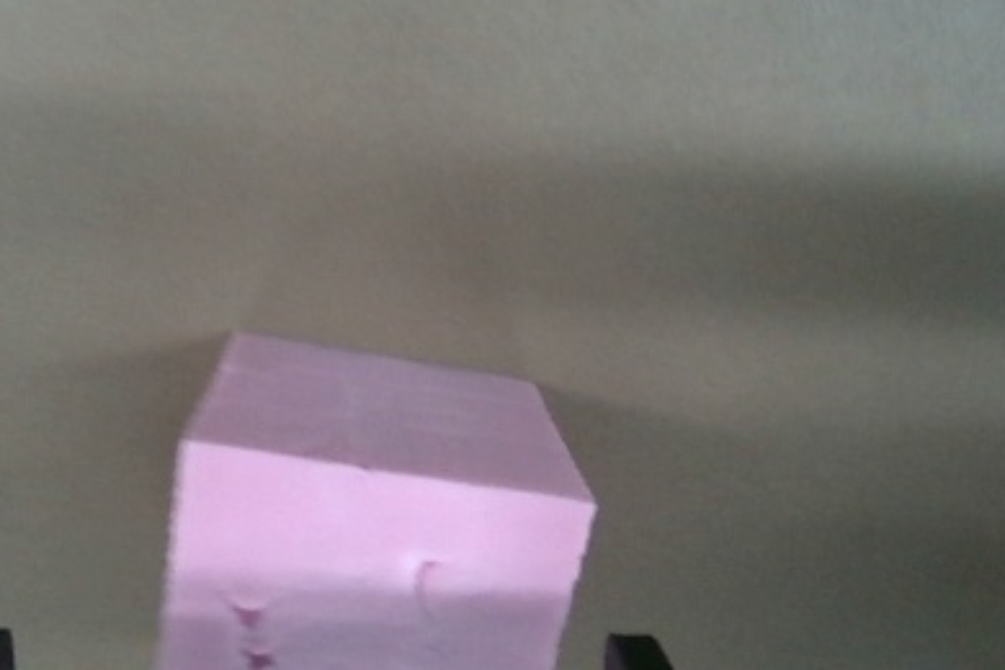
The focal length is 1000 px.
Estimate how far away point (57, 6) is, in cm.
18.7
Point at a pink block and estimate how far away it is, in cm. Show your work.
Position in the image: (367, 586)
Edge pixels: (169, 553), (570, 606)
Apparent size = sqrt((570 - 169)^2 + (606 - 553)^2) = 404 px
Actual size: about 6.2 cm
Depth = focal length * actual size / apparent size = 1000 * 6.2 / 404 = 15.3 cm
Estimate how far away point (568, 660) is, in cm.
22.3
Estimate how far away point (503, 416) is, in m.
0.18
